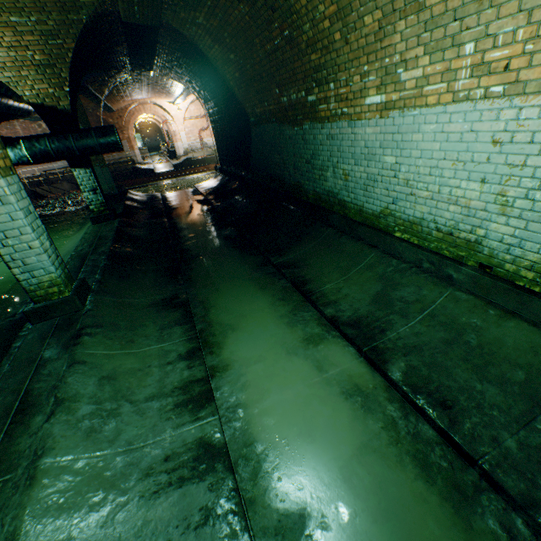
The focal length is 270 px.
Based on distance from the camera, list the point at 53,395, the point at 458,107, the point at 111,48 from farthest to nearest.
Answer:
the point at 111,48
the point at 458,107
the point at 53,395

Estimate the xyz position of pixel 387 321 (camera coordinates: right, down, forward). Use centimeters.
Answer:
(141, 62, 327)

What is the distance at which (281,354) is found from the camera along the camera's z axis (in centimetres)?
325

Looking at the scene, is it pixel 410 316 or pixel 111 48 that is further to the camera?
pixel 111 48

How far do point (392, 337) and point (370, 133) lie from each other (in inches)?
112

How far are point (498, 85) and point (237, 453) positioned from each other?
3926mm

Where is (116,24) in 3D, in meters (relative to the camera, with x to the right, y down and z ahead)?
(-3.58, -5.70, 6.28)

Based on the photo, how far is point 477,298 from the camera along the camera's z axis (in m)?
2.95

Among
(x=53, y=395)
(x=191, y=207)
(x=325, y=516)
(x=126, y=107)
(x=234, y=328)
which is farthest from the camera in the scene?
(x=126, y=107)

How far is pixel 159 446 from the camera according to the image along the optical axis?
7.56ft

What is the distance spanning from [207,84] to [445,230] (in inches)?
394

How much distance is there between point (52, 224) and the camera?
34.5 feet

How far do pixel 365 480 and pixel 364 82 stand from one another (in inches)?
177

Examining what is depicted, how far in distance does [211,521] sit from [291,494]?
590 mm

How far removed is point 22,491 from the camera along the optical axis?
72.8 inches

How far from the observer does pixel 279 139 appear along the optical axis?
21.6 ft

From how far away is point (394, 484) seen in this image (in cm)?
201

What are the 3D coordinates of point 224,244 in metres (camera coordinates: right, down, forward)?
(-1.11, -0.62, 6.49)

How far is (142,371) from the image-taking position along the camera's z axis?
304 cm

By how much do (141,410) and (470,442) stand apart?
283 cm

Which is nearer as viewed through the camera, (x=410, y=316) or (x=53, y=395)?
(x=53, y=395)

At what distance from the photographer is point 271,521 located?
6.28 ft

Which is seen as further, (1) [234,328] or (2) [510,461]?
(1) [234,328]
